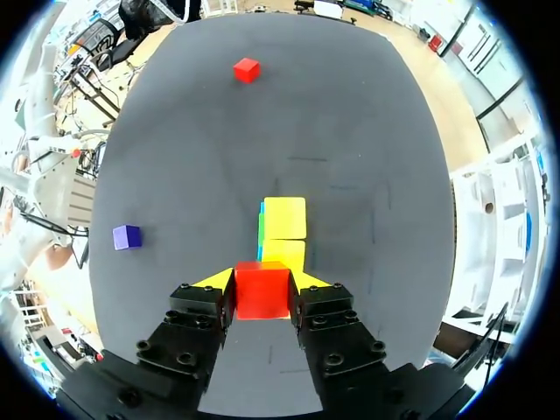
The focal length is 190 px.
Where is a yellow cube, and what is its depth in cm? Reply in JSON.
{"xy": [284, 212], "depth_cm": 13.2}
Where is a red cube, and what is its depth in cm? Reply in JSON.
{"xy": [248, 69], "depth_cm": 23.0}
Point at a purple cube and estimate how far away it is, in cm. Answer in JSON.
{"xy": [127, 236], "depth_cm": 18.6}
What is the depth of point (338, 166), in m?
0.229
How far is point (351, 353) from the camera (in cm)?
4.4
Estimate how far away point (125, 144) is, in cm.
24.2
